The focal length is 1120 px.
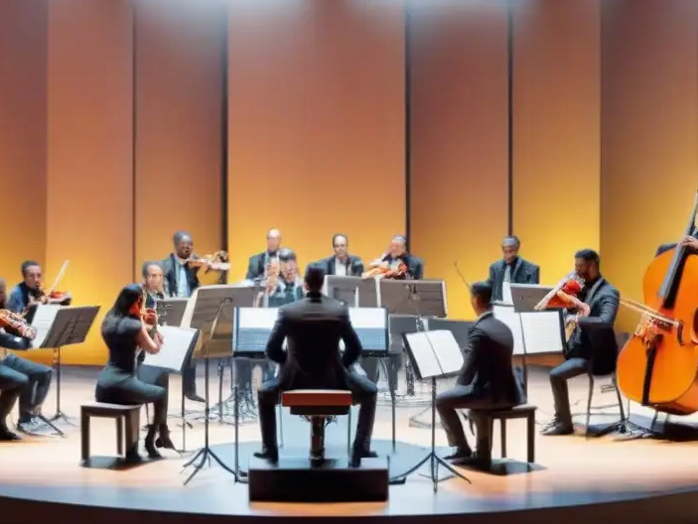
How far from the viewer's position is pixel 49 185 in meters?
10.4

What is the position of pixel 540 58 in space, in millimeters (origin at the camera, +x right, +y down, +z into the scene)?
(1811, -1929, 10601)

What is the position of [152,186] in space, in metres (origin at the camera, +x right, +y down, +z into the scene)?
(-1.87, -0.72, 10.65)

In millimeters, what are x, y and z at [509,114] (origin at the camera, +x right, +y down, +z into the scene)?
(1523, -1397, 10632)

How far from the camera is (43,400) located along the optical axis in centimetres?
774

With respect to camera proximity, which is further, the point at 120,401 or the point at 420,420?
the point at 420,420

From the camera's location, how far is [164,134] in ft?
35.0

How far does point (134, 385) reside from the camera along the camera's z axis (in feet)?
20.6

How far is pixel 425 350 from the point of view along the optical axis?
602cm

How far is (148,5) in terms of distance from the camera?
10599mm

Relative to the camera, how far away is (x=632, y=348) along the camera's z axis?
6895mm

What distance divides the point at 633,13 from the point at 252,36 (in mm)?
3692

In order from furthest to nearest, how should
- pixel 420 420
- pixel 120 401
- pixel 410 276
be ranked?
1. pixel 410 276
2. pixel 420 420
3. pixel 120 401

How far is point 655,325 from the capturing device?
264 inches

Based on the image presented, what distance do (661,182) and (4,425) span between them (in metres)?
6.66

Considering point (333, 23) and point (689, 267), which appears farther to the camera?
point (333, 23)

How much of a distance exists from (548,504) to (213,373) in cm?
478

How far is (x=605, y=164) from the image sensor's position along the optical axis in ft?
35.9

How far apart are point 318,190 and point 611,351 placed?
4.10 m

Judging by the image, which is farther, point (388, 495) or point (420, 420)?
point (420, 420)

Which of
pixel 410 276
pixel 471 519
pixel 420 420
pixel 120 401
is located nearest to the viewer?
pixel 471 519

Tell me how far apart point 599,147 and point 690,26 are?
1.53 m

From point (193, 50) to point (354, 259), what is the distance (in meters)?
2.83
